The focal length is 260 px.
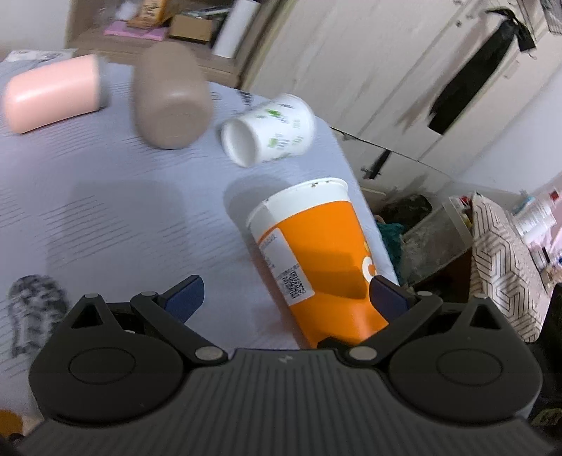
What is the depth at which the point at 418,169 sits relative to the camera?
3.372 ft

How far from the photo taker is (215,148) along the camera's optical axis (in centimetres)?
26.1

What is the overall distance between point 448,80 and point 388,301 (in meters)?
0.827

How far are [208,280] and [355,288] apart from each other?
0.339 ft

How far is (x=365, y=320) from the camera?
15.0 centimetres

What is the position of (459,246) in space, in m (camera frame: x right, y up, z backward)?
(0.632, -0.112, -0.787)

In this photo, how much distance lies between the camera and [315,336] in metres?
0.160

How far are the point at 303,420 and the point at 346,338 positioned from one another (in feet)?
0.400

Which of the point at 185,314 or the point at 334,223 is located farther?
the point at 334,223

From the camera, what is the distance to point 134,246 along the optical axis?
166 millimetres

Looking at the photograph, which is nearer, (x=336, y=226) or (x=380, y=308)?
(x=380, y=308)

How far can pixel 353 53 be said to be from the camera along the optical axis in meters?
0.537

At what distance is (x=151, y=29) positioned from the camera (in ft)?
1.668

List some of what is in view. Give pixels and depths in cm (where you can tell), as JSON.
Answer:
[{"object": "pink bottle", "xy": [53, 95]}, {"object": "tan bottle", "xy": [169, 102], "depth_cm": 18.2}]

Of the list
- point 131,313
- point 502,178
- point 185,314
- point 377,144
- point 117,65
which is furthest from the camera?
point 502,178

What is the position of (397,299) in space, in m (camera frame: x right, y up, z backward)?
(0.052, -0.038, -0.107)

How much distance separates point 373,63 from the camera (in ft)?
1.853

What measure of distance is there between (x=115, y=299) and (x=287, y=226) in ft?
0.411
